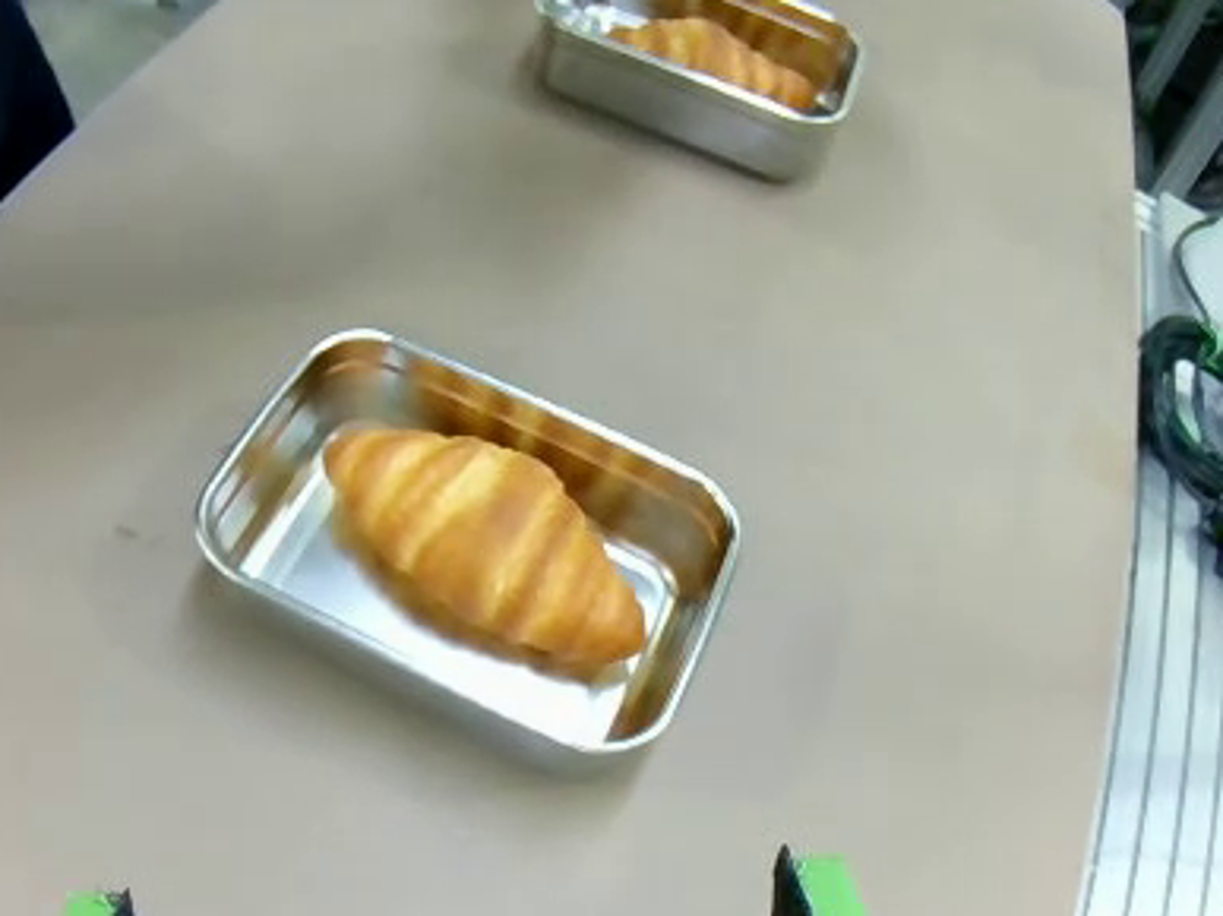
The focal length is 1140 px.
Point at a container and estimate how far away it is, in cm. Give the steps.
Location: (668, 525)
Opposite edges: (248, 431), (697, 655)
Span in the image = √((697 - 248)² + (655 - 431)²) = 502 px
Physical span ≈ 19.9 cm
Distance = focal length × physical span / span in the image = 1140 × 19.9 / 502 = 45.2 cm
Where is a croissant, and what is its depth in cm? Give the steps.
Location: (472, 525)
Opposite edges: (332, 484), (634, 597)
Span in the image = √((634 - 332)² + (597 - 484)²) = 322 px
Physical span ≈ 13.0 cm
Distance = focal length × physical span / span in the image = 1140 × 13.0 / 322 = 46.0 cm
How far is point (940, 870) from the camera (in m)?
0.438
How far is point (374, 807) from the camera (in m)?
0.422
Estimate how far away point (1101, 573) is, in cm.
52.7
